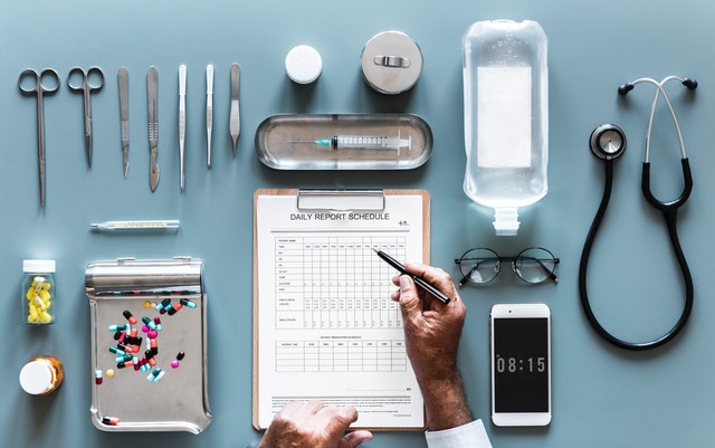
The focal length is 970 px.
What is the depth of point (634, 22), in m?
1.22
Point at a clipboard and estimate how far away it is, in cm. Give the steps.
Location: (351, 332)
Edge pixels: (326, 403), (337, 191)
Span in the image = sqrt((337 - 326)^2 + (403 - 191)^2) = 212 px
Actual span ≈ 26.7 cm
Depth = focal length * actual span / span in the image = 970 * 26.7 / 212 = 122.2 cm
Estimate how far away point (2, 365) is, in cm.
122.3
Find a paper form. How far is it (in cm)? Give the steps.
Location: (334, 310)
Edge pixels: (325, 211), (354, 426)
Span in the image = sqrt((354 - 325)^2 + (426 - 211)^2) = 217 px
Actual span ≈ 27.2 cm
Depth = focal length * actual span / span in the image = 970 * 27.2 / 217 = 121.6 cm
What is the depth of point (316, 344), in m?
1.22
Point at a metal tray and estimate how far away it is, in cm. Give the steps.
Location: (327, 156)
Edge pixels: (256, 141), (430, 141)
Span in the image = 430 - 256 = 174 px
Actual span ≈ 21.8 cm
Depth = focal length * actual span / span in the image = 970 * 21.8 / 174 = 121.5 cm
